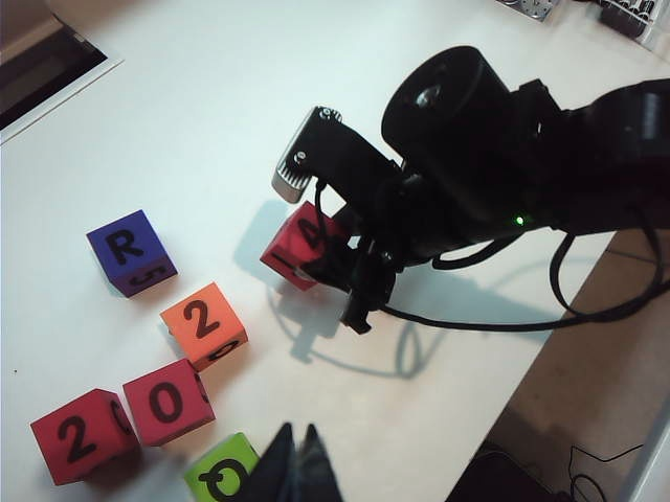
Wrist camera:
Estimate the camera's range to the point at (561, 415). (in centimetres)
122.2

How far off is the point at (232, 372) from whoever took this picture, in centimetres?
43.3

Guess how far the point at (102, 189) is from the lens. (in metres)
0.481

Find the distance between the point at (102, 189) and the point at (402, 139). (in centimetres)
36.7

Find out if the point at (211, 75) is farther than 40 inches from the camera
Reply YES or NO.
NO.

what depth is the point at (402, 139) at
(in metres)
0.236

